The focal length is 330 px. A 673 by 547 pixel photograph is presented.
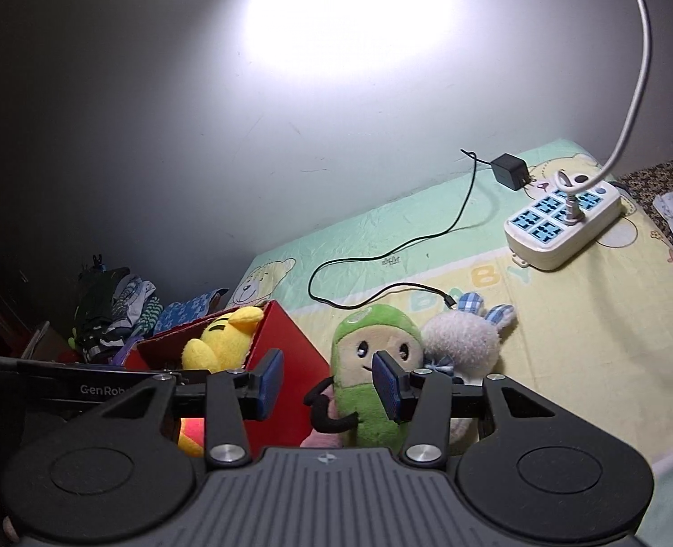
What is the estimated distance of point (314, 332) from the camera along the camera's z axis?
0.471 metres

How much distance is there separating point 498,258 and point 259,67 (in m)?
0.526

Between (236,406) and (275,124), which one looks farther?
(275,124)

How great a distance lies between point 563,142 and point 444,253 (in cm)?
35.4

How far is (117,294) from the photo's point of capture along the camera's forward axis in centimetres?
75.5

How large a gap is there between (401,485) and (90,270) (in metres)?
1.261

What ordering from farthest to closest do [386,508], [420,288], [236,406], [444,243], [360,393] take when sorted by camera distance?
[444,243], [420,288], [360,393], [236,406], [386,508]

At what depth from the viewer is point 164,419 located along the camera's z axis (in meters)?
0.065

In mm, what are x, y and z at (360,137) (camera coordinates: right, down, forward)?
(45, -255, 594)

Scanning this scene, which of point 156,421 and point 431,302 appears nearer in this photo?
point 156,421

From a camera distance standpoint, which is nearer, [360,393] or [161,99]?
[360,393]

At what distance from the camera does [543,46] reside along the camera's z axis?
1.321 ft

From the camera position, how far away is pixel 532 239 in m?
0.335

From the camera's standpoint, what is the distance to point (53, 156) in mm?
714

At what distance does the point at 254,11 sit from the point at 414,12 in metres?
0.283

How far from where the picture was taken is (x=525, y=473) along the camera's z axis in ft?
0.150

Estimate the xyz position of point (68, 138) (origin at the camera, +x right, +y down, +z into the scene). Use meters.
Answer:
(-0.766, -0.391, 0.670)

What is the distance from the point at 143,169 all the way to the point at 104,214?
0.261 meters

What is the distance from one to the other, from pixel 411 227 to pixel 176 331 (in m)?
0.400

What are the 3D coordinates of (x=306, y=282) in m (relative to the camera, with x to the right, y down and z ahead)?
(-0.052, 0.016, 0.588)

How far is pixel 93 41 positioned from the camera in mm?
490

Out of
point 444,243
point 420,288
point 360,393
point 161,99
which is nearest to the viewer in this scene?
point 360,393

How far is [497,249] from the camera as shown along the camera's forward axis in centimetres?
40.3
